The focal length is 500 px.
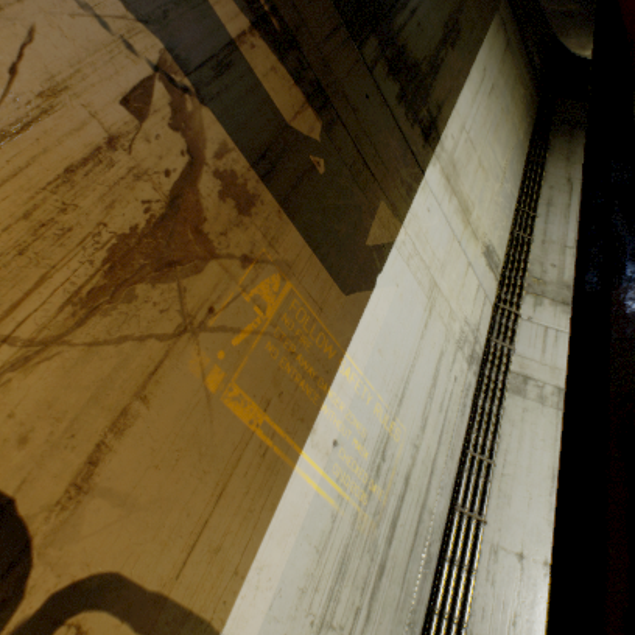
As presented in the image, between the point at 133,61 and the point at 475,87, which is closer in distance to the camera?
the point at 133,61

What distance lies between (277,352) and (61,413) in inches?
52.4

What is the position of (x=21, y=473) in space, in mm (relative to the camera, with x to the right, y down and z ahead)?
(-1178, 609, 2156)

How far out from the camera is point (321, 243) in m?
3.71

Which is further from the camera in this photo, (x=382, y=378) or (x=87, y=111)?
(x=382, y=378)

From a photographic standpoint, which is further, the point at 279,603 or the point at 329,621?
the point at 329,621

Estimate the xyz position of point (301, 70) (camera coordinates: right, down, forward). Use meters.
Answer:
(-0.12, -1.93, 3.69)

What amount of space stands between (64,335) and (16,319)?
204 millimetres

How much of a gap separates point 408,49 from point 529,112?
4685 mm

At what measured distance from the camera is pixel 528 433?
5283 millimetres

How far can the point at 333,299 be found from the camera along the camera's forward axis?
12.4 feet

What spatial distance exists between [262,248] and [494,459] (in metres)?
3.36

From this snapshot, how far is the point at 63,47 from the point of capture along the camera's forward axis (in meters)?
2.34

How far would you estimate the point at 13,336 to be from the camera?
7.05ft

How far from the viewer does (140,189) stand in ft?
8.58

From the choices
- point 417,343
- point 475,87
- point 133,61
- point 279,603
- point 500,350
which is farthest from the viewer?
point 475,87

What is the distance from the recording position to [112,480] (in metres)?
2.44

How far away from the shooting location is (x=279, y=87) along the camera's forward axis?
3.49 m

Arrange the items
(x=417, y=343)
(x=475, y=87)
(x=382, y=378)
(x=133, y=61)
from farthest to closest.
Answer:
(x=475, y=87), (x=417, y=343), (x=382, y=378), (x=133, y=61)

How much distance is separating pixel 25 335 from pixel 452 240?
4.40 metres

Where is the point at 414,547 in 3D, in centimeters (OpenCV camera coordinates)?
(82, 187, 432)

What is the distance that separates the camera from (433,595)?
446 centimetres

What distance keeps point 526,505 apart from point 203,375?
3.63 meters
